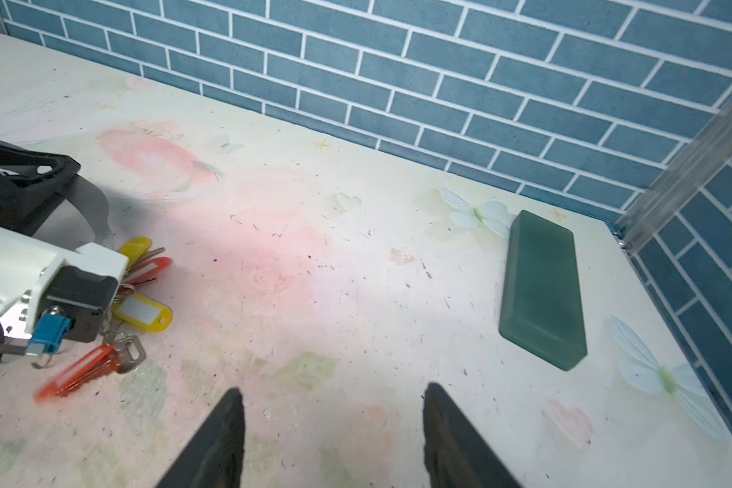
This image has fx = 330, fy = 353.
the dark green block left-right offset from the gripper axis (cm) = right: 20.9
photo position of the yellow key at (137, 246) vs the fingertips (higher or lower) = higher
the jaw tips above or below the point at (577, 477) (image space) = above
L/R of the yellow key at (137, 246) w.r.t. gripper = left
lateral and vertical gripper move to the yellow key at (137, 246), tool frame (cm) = left: 18.0 and down: 8.1
